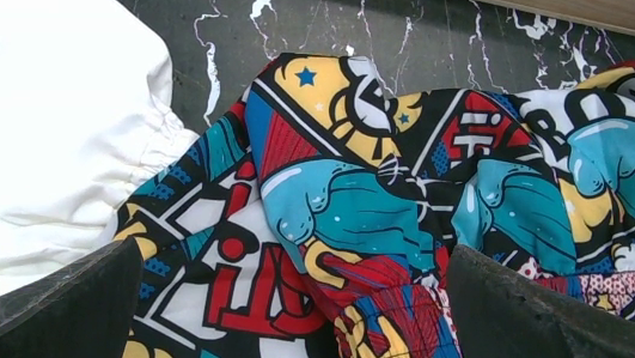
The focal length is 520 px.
the printed fabric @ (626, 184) forward separation from the fingertips along the gripper's pointing direction (millimeters): 113
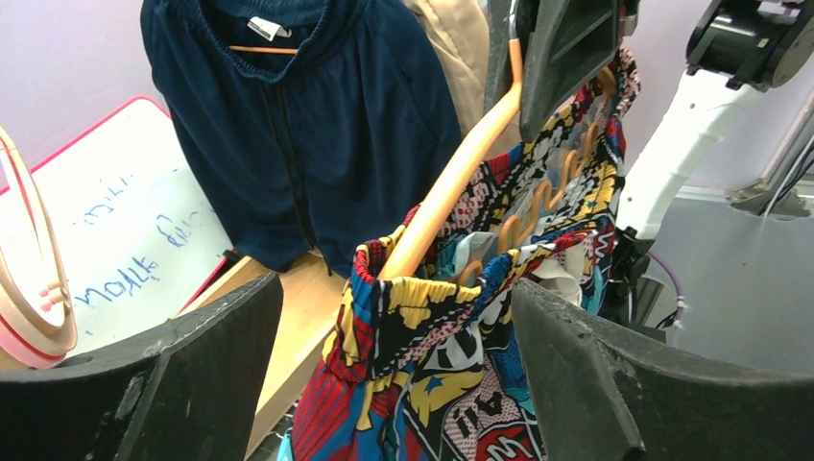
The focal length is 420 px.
the dark navy garment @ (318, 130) forward separation from the fingertips along the gripper's pointing direction (millimeters): 375
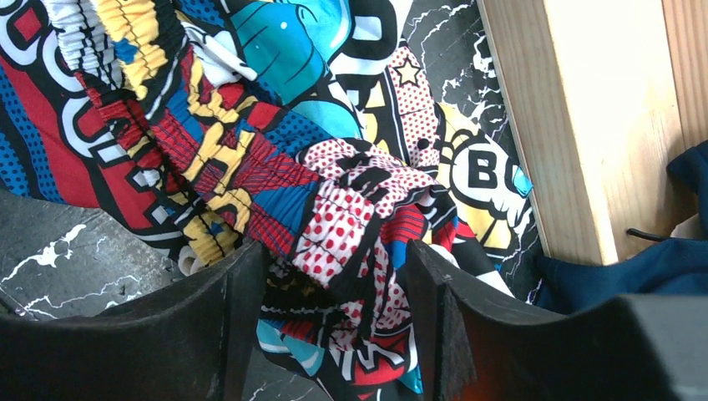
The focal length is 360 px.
the printed fabric @ (235, 120) forward separation from the fingertips along the gripper's pointing direction (millimeters): 42
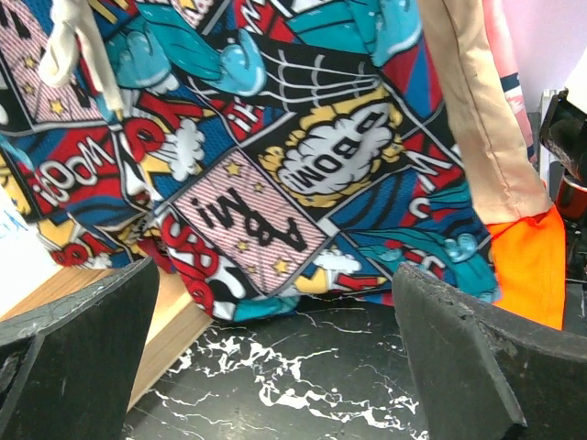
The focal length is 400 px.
the orange cloth @ (529, 238) forward separation from the fingertips along the gripper's pointing direction (millimeters): 181
